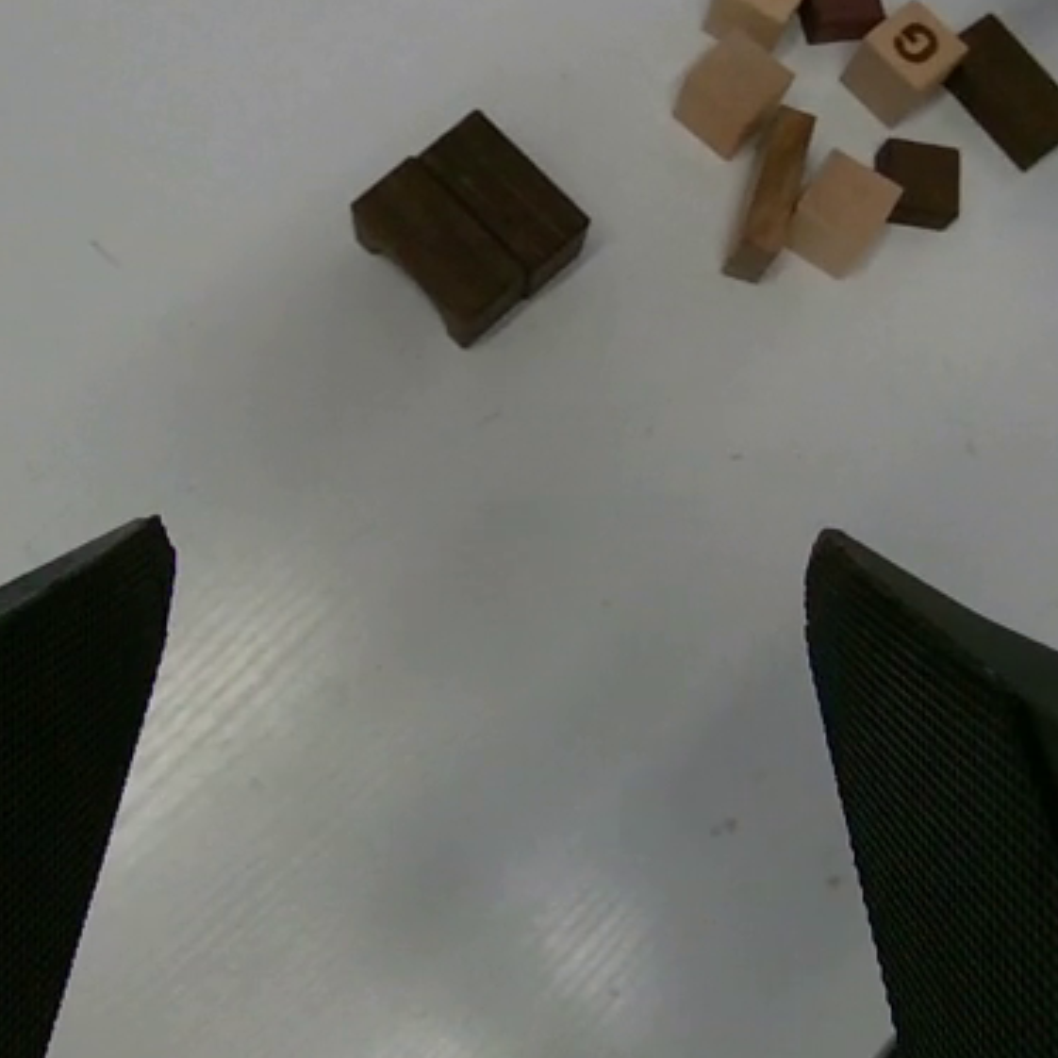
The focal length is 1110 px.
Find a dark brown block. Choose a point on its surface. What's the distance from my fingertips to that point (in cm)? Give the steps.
Where the fingertips would meet: pixel (480, 543), depth ≈ 14.9 cm
Dark brown block: pixel (1002, 86), depth ≈ 43.6 cm
Ahead = object depth − fingertip depth = 43.6 − 14.9 = 28.7 cm
Right of the fingertips ≈ 19.5 cm
Down from the fingertips ≈ -14.6 cm
Distance = √(ahead² + right² + down²) = √(28.7² + 19.5² + (-14.6)²) = 37.6 cm
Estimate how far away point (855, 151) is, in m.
0.44
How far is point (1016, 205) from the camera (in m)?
0.44
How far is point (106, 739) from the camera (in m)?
0.13
